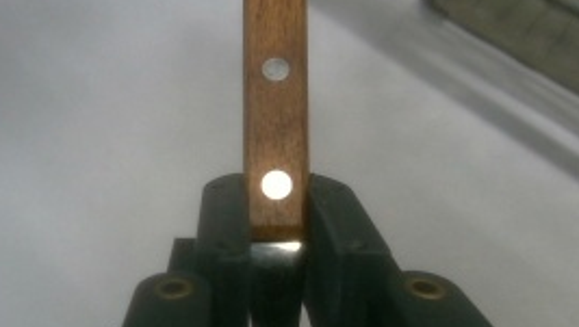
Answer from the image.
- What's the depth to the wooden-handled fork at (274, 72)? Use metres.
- 0.088 metres or so.
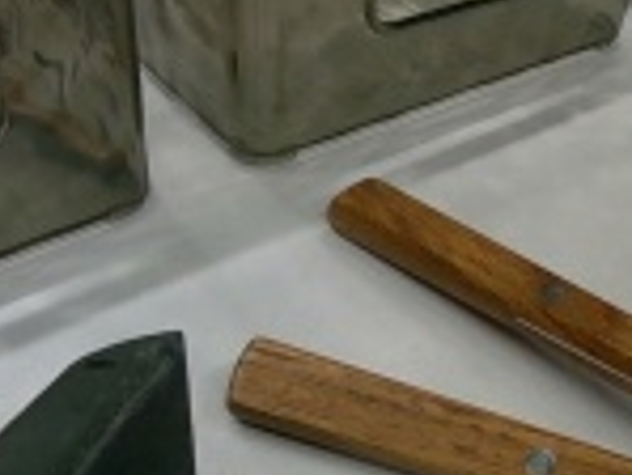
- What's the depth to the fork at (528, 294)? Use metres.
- 0.192 metres or so.
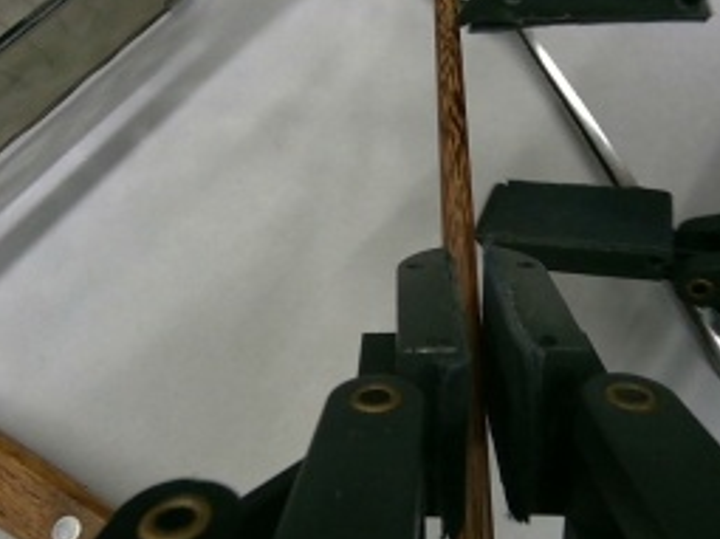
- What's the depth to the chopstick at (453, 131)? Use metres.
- 0.106 metres or so.
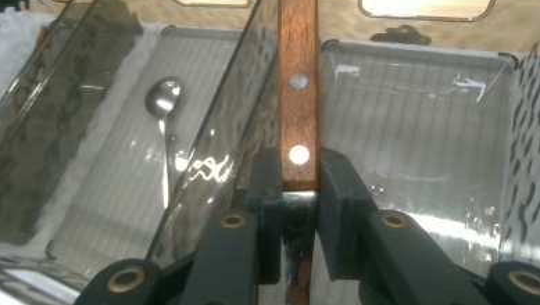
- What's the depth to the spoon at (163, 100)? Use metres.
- 0.293 metres or so.
